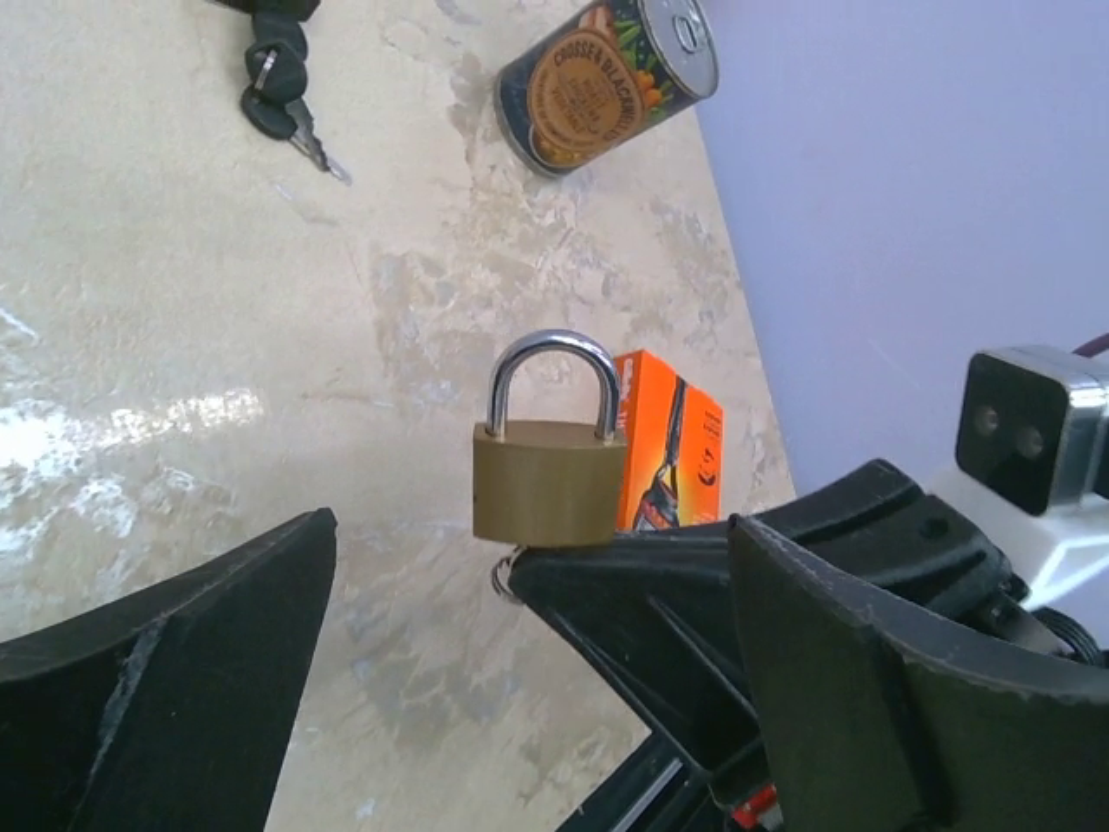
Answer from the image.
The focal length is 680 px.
Drawing a vertical divider line midway between the brass padlock and the key at pixel (305, 143), which side of it is the key at pixel (305, 143) on, right or left?
A) right
B) left
B)
In top-left-origin pixel coordinates, would checking whether the y of the brass padlock is below the y of the key at pixel (305, 143) numerically return true?
A) no
B) yes
A)
If this photo were rotated 180 degrees, which would then sit nearer the top edge, the brass padlock or the key at pixel (305, 143)?
A) the key
B) the brass padlock
B)
Would sliding the key at pixel (305, 143) rightward in the image start closing the horizontal gap to the brass padlock?
A) yes
B) no
A)
If I tell someone to run a cable straight from the camera to one object, which needs more cable, the key at pixel (305, 143) or the brass padlock?
A) the brass padlock
B) the key
B)
To make 'the key at pixel (305, 143) is ___ the camera than the brass padlock' false, which would you put in the blank, farther from or closer to?
A) closer to
B) farther from
A)
